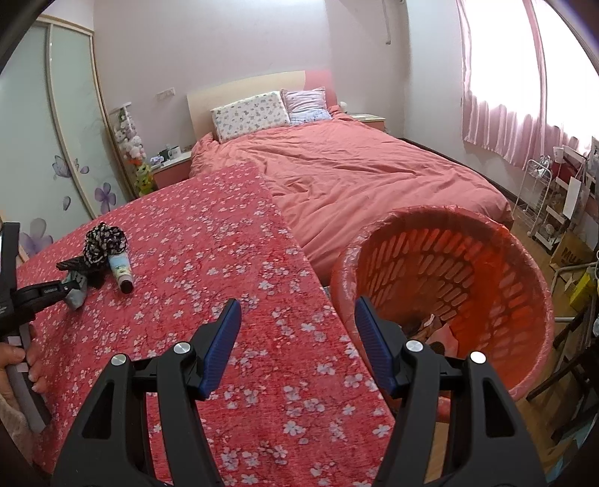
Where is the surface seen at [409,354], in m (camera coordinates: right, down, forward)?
(0.037, 0.038, 0.066)

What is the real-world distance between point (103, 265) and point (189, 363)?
29.2 centimetres

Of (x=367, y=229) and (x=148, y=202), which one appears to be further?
(x=148, y=202)

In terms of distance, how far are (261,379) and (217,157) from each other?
1.515 meters

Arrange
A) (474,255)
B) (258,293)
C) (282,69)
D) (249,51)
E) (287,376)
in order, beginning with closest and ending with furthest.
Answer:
(287,376), (258,293), (474,255), (249,51), (282,69)

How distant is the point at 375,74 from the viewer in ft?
6.823

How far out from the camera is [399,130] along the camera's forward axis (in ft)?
8.613

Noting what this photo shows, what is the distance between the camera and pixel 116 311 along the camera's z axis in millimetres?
191

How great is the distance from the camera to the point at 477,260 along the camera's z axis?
0.868 feet

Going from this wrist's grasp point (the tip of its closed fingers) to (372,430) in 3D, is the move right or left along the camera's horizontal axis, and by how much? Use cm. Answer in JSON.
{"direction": "right", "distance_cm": 4.3}

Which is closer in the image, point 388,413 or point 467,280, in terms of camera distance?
point 388,413

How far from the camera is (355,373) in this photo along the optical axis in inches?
5.34

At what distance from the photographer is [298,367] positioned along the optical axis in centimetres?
14.4

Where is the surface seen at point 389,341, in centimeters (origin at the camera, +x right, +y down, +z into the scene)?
(3.3, 3.6, 7.5)

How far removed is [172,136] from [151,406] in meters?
2.342

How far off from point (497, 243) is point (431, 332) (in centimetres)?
19.5

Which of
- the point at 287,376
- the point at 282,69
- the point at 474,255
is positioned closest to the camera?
the point at 287,376

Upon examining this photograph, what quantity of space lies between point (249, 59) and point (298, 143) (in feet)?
3.928

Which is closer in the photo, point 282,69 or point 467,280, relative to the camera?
point 467,280

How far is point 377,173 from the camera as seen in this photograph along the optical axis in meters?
0.954

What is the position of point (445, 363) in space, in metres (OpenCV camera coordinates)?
(0.050, 0.042, 0.061)

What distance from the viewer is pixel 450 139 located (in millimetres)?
2000

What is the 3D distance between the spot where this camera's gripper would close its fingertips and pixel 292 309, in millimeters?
59

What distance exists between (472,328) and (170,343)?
16.38 inches

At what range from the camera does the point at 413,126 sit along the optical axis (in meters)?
2.440

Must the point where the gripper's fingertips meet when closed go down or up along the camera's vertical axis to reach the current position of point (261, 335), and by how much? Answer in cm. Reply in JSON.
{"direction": "down", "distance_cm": 3.4}

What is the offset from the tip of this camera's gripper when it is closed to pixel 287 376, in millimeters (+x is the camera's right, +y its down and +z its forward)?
(-10, 54, 11)
